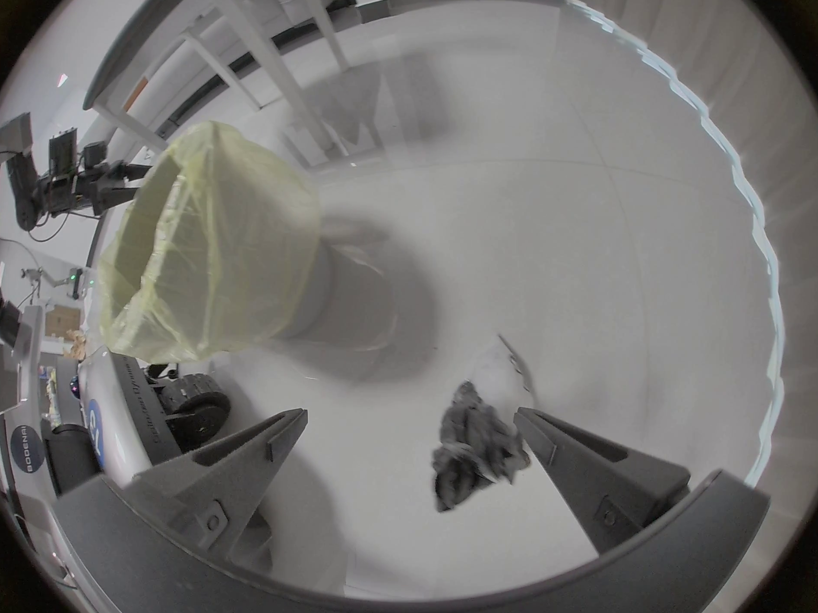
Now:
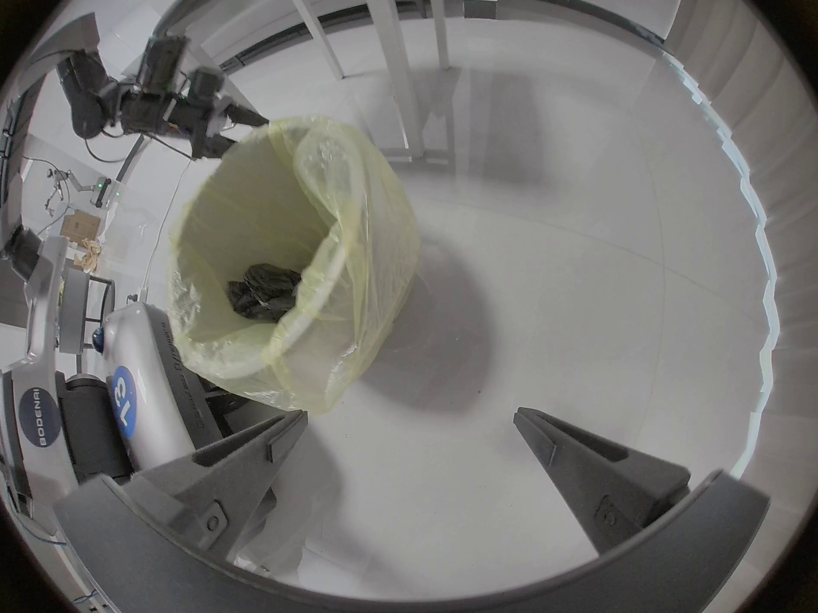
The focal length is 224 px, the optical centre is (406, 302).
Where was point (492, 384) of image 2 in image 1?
[449, 337]
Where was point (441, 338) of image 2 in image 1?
[381, 304]
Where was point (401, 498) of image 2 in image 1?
[393, 498]
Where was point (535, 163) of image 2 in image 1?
[439, 117]
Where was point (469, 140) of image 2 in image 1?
[373, 119]
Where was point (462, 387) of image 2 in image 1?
[416, 349]
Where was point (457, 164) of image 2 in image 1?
[366, 142]
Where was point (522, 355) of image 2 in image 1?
[472, 295]
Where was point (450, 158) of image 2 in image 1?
[359, 139]
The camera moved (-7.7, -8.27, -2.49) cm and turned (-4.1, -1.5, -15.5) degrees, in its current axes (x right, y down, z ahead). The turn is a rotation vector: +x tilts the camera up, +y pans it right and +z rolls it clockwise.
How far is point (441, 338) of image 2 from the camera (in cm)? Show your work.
In image 1: (381, 304)
Lens distortion: small
With the camera's turn undone = (381, 304) rotated by (4.1, 1.5, 15.5) degrees = (389, 282)
Shift in y = 282 − 338 = -56 px
Pixels from centre = 282 − 302 = -20 px
Depth = (focal length × move down − pixels from centre × move ahead) / shift = (224 × (-8.27) − (-20) × (-2.49)) / (-56) = (-1852.48 − 49.8) / (-56) = -1902.28 / (-56) = 34.0 cm
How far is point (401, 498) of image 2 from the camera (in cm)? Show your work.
In image 1: (393, 498)
Lens distortion: too large to triangulate
Estimated depth ≈ 30.7 cm
